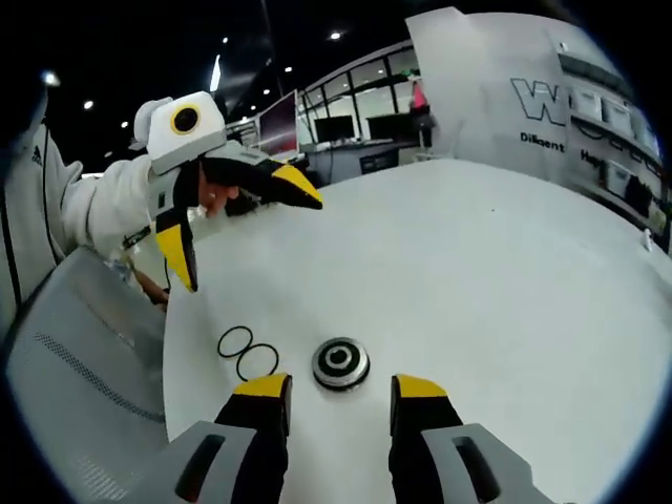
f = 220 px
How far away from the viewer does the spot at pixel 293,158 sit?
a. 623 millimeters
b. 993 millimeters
a
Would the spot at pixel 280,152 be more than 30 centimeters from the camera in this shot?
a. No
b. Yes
b
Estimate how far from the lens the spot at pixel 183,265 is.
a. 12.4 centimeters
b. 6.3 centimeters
a
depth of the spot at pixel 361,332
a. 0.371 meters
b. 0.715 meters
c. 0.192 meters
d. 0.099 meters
c
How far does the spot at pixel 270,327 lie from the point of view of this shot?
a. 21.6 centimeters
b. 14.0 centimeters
a
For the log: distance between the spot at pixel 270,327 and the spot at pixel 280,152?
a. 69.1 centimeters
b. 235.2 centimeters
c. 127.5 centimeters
a
